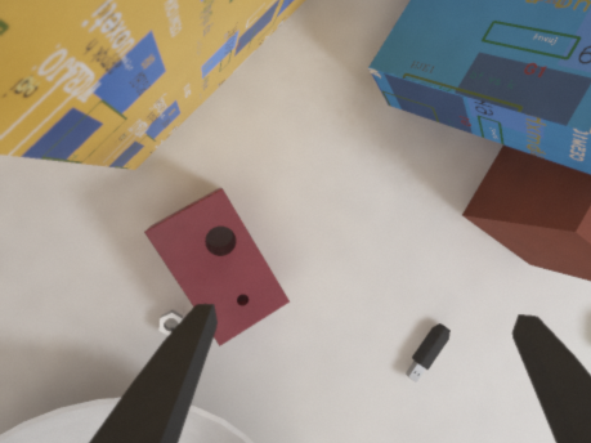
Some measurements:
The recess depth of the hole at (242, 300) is 0.010 m.
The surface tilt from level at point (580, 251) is 90°.
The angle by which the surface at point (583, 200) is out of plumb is 0°.
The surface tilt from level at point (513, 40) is 48°.
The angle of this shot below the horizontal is 77°.
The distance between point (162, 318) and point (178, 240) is 0.058 m.
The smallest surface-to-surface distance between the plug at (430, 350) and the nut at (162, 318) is 0.159 m.
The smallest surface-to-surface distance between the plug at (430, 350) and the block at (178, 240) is 0.111 m.
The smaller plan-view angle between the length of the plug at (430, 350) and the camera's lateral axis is 53°.
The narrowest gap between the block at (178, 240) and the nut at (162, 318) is 0.013 m.
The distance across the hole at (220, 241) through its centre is 0.017 m.
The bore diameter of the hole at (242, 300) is 0.007 m.
